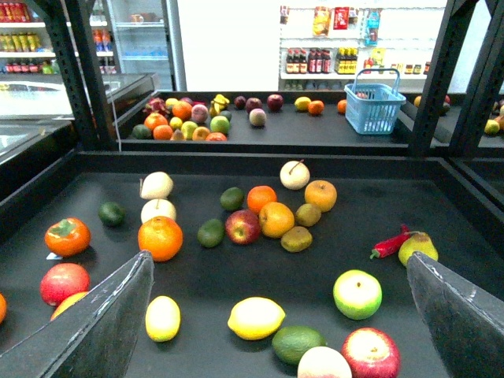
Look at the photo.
Passing an item from the spot of the green apple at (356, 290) to the spot of the dark green lime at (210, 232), which image direction does it move: right or left?
Answer:
Left.
In the picture, if the dark green lime slid a little to the left, would the sideways gap between the dark green lime and the green apple widen?
Answer:
Yes.
If y counts upward from the bottom of the image, does max(y of the green apple, y of the dark green lime) equal the y of the green apple?
Answer:
No.
If this picture were rotated 90 degrees clockwise, which of the green apple or the dark green lime would be further left?
Answer:
The green apple.
